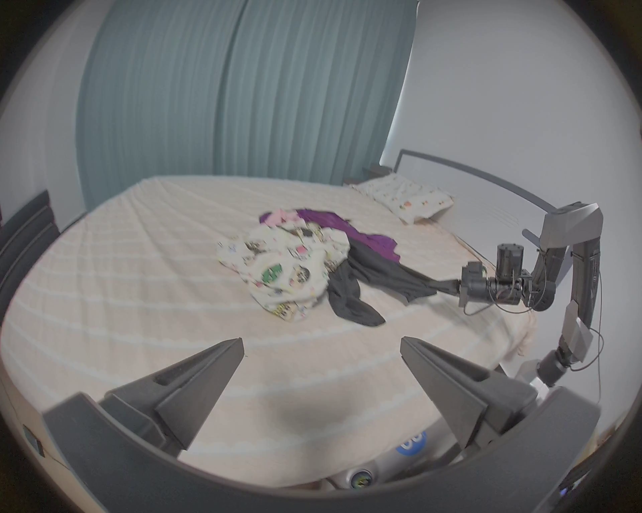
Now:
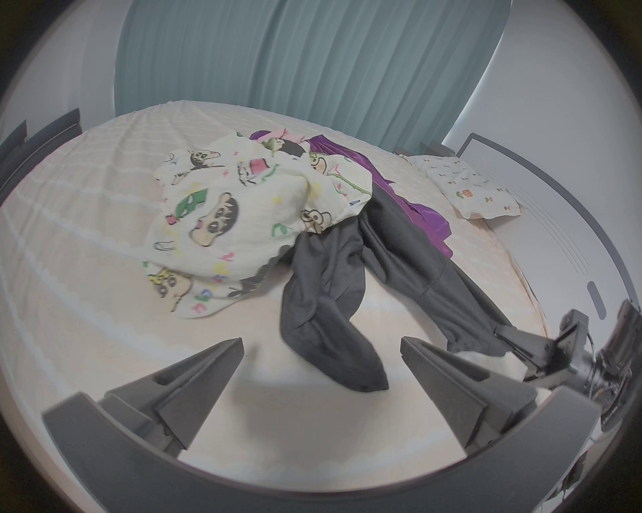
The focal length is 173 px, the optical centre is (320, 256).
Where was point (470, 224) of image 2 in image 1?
[416, 225]
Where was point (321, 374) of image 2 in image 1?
[357, 324]
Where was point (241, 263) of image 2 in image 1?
[317, 289]
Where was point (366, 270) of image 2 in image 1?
[357, 279]
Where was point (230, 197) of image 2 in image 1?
[300, 267]
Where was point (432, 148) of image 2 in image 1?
[372, 170]
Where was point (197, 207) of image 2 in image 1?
[278, 274]
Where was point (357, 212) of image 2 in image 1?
[346, 256]
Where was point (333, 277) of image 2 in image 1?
[345, 287]
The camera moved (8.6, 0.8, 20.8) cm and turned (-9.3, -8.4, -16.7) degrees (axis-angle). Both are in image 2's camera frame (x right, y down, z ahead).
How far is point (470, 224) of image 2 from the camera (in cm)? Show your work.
Same point in image 1: (416, 225)
Lens distortion: too large to triangulate
Depth ≈ 59.8 cm
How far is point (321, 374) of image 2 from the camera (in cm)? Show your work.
Same point in image 1: (357, 324)
Lens distortion: too large to triangulate
Depth ≈ 12.4 cm
